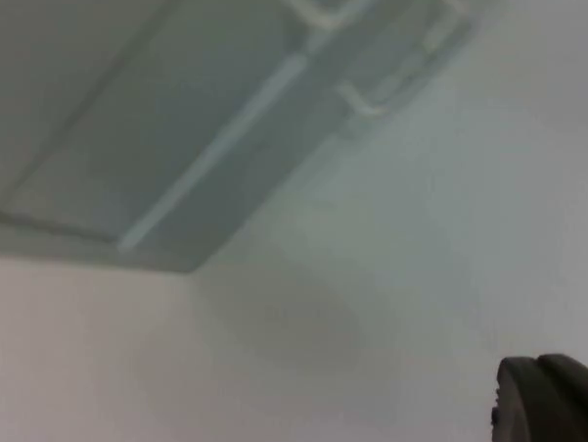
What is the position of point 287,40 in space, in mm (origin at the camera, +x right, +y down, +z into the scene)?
(-3, -73, 246)

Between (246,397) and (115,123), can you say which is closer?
(115,123)

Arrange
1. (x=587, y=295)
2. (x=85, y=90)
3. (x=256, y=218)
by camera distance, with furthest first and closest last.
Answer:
(x=256, y=218), (x=587, y=295), (x=85, y=90)

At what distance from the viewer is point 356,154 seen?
338 mm

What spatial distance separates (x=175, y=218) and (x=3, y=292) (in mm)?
173

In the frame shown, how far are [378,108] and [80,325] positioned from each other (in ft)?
0.728

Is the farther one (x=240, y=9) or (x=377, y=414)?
(x=377, y=414)

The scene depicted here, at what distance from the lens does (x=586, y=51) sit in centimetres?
31.2

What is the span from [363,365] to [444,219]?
0.089 meters

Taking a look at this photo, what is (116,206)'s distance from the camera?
0.246 m

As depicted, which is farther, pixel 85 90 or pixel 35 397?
pixel 35 397

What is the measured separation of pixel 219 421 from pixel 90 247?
138 millimetres

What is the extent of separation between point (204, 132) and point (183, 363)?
0.157m

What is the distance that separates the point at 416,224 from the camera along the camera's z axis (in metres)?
0.323

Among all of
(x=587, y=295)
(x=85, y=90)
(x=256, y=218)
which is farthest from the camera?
(x=256, y=218)

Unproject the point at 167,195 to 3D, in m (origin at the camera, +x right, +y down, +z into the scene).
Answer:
(-0.056, -0.011, 0.267)

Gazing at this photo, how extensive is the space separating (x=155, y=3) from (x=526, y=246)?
21.7cm

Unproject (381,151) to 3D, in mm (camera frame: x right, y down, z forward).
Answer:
(48, -39, 334)

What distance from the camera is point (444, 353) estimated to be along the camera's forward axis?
30.9cm

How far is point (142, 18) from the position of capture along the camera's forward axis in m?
0.182

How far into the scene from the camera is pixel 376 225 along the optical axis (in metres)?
0.329

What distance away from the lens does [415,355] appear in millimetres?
313

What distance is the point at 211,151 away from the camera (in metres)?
0.266
